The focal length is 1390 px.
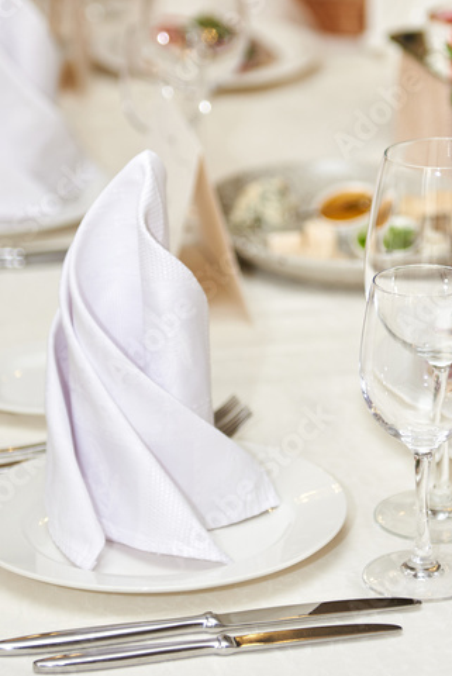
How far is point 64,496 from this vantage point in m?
0.86

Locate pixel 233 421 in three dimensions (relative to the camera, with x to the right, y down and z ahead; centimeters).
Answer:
(1, 6, 102)

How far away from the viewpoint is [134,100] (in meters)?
1.55

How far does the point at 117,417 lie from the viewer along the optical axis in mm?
850

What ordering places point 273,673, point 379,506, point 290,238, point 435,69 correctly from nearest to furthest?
point 273,673
point 379,506
point 290,238
point 435,69

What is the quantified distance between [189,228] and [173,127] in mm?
202

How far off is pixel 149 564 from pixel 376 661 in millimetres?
153

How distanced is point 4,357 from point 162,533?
0.35 m

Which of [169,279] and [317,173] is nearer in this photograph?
[169,279]

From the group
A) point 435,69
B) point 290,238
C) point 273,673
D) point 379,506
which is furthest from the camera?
point 435,69

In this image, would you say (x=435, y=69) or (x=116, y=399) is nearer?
(x=116, y=399)

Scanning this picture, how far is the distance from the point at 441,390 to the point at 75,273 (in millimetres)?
248

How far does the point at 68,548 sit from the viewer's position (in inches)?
33.1

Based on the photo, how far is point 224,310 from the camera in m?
1.25

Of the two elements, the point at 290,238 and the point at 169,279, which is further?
the point at 290,238

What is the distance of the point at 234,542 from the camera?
0.85 meters

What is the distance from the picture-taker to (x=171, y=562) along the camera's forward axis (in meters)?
0.84

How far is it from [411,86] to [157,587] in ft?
3.23

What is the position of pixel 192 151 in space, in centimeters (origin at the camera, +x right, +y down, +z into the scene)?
(-3, -16, 118)

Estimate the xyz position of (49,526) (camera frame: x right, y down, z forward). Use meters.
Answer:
(-0.11, 0.12, 0.87)

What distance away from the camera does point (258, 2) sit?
90.7 inches

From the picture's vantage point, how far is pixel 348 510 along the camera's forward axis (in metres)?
0.92

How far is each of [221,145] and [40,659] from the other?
1.04 metres
